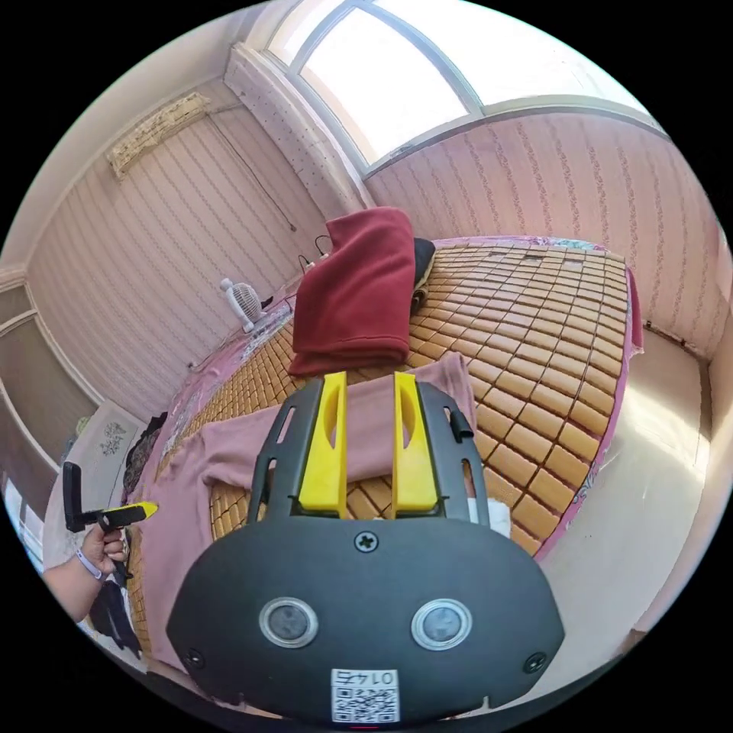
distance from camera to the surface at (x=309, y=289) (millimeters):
318
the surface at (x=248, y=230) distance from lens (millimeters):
1220
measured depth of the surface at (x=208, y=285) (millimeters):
1234
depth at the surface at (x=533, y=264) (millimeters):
249
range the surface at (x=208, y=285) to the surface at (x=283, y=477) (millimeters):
1777
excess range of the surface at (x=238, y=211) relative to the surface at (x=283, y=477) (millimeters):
1058
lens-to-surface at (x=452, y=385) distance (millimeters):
189
